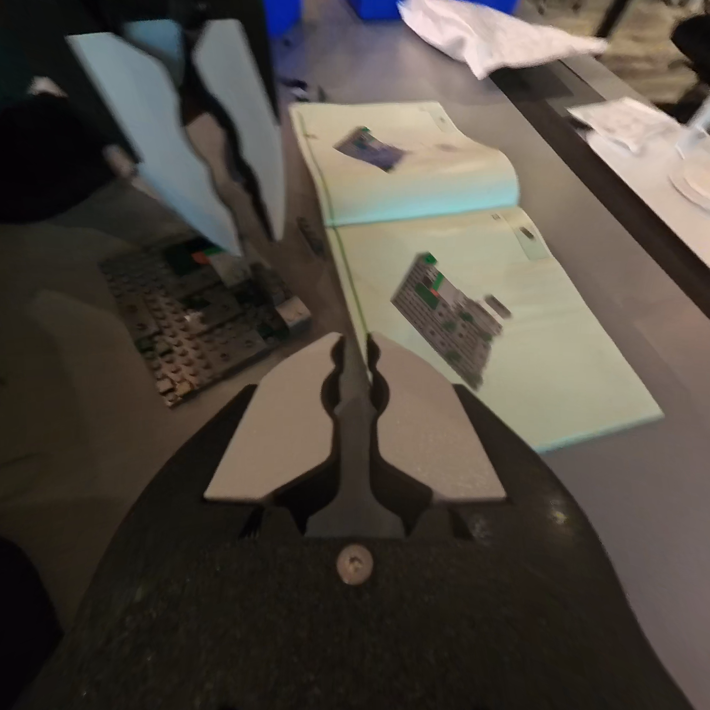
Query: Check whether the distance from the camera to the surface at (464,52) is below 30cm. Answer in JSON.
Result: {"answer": false}
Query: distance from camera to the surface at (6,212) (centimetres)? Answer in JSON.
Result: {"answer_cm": 22.1}
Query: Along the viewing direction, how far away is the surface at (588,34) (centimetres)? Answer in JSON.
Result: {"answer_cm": 249.1}
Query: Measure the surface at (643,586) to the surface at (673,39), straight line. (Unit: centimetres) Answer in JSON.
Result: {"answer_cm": 249.4}
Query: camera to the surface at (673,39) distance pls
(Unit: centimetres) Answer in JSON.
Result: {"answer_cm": 142.8}
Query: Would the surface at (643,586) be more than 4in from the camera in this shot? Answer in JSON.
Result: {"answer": true}
